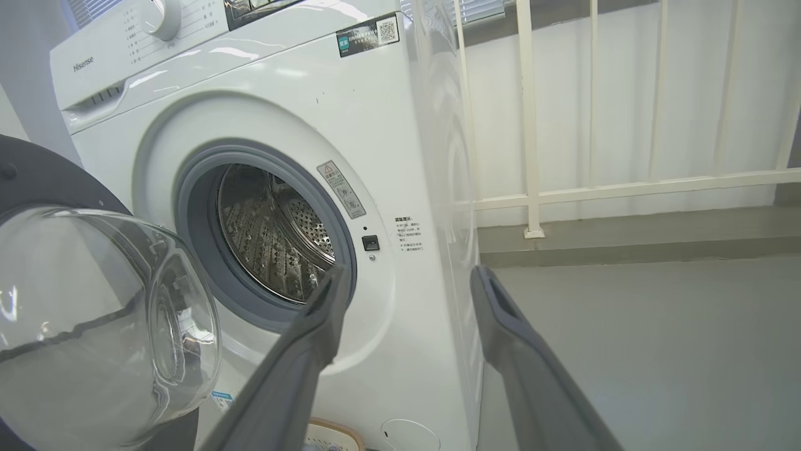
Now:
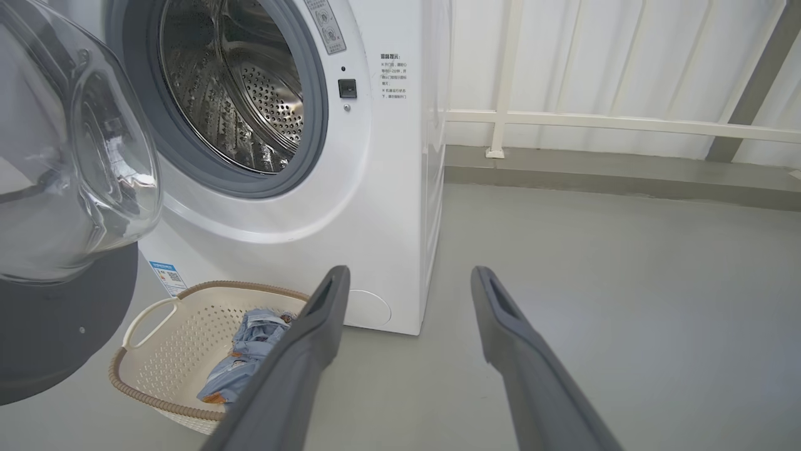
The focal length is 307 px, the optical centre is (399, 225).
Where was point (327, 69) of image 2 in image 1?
[351, 230]
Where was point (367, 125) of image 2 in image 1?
[392, 271]
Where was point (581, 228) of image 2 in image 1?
[646, 309]
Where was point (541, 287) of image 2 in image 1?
[609, 393]
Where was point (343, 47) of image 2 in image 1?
[363, 212]
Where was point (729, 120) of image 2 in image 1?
[788, 164]
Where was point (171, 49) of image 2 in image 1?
[226, 213]
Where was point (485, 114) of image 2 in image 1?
[517, 199]
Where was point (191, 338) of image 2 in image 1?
out of view
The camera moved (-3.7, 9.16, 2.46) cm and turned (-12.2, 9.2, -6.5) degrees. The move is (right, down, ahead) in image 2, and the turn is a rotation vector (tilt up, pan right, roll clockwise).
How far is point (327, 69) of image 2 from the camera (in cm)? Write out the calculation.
Match in image 1: (351, 230)
Lens distortion: small
Without the rotation = (351, 230) rotated by (12.2, -9.2, 6.5) degrees = (301, 154)
Disparity in y = 154 - 69 = 85 px
Pixels from centre = 154 - 225 = -71 px
Depth = (focal length * move down - pixels from centre * move ahead) / disparity = (307 * 9.16 - (-71) * 2.46) / 85 = (2812.12 - (-174.66)) / 85 = 2986.78 / 85 = 35.1 cm
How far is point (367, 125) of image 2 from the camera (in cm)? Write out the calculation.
Match in image 1: (392, 271)
Lens distortion: small
Without the rotation = (392, 271) rotated by (12.2, -9.2, 6.5) degrees = (341, 202)
Disparity in y = 202 - 125 = 77 px
Pixels from centre = 202 - 225 = -23 px
Depth = (focal length * move down - pixels from centre * move ahead) / disparity = (307 * 9.16 - (-23) * 2.46) / 77 = (2812.12 - (-56.58)) / 77 = 2868.7 / 77 = 37.3 cm
